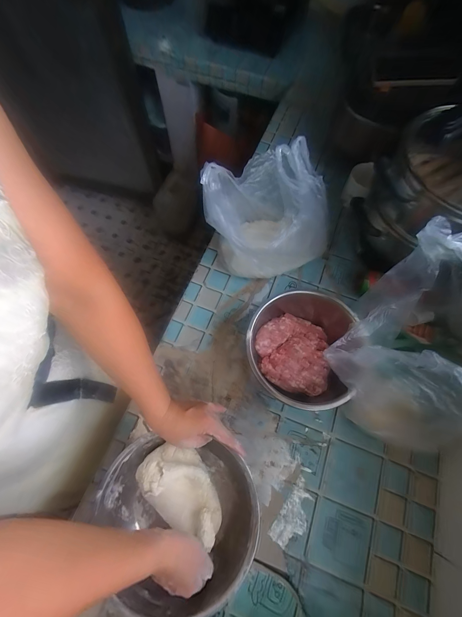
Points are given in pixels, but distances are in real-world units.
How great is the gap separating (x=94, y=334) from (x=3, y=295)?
144 mm

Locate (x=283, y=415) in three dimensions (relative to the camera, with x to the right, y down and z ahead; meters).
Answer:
(0.101, 0.206, 0.521)

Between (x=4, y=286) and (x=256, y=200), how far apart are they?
0.463 meters

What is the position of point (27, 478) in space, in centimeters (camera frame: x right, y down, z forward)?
(-30.6, 25.6, 40.6)

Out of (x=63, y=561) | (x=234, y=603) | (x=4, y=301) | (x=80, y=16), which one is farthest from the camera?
(x=80, y=16)

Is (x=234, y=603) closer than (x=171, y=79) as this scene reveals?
Yes

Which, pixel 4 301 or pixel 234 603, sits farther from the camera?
pixel 234 603

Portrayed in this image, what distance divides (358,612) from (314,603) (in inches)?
2.70

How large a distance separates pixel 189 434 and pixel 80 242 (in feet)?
0.967

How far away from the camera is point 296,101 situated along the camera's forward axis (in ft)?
2.767

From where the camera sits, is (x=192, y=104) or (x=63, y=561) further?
(x=192, y=104)

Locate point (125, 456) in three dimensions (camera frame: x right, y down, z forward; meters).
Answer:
(-0.162, 0.228, 0.417)

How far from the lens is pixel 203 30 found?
3.722 ft

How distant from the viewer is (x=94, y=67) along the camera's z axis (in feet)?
3.814

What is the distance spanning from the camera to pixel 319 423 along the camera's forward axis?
518mm

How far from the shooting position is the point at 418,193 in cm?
42.3

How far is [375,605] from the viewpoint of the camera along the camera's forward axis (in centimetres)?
42.1

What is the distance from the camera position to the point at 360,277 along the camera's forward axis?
0.608m

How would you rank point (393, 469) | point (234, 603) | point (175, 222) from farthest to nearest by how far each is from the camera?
point (175, 222), point (393, 469), point (234, 603)

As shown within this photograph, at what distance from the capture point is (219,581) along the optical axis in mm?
373

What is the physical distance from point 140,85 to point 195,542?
1.556m

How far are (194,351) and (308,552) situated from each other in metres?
0.391

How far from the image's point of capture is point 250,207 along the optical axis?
58.4 centimetres
